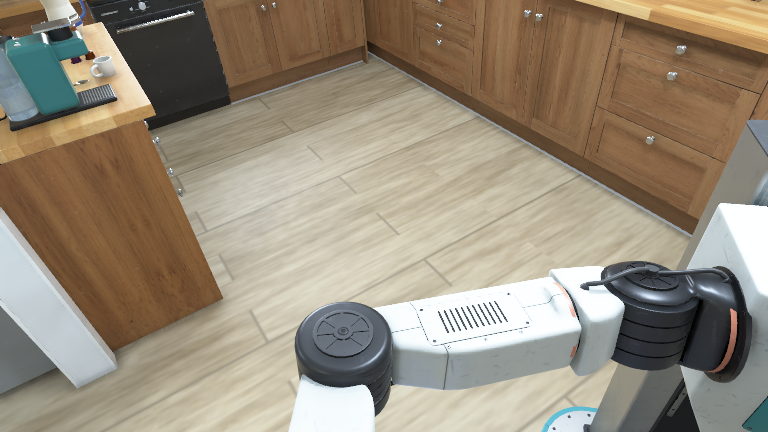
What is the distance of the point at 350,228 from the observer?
235.1 centimetres

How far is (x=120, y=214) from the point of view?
63.77 inches

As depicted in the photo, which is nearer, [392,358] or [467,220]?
[392,358]

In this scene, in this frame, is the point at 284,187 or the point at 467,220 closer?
the point at 467,220

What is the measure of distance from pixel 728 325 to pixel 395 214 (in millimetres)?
1901

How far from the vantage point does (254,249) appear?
7.500ft

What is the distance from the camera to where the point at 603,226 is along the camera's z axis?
2239 mm

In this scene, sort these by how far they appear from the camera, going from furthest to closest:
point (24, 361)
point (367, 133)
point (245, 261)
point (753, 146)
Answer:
point (367, 133) > point (245, 261) > point (24, 361) > point (753, 146)

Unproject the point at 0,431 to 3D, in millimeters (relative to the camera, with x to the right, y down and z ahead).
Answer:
(-1339, 752, 1678)

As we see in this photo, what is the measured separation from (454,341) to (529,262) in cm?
168.2

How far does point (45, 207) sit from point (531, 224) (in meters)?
1.92

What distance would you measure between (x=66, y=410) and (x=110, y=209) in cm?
76.5

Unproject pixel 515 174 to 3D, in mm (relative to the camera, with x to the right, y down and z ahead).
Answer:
(708, -223, 2587)

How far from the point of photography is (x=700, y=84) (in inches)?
70.43

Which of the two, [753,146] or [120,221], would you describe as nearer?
[753,146]

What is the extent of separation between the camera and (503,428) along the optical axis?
61.58 inches

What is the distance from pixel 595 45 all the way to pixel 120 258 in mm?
2096

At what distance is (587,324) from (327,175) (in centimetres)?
226.1

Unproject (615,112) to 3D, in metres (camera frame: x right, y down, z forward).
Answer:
(1.033, -0.462, 2.145)

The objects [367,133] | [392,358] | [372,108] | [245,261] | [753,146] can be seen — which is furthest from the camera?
[372,108]

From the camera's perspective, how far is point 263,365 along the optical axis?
1.80 metres

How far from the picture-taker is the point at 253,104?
11.218 feet

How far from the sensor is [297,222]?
7.916ft
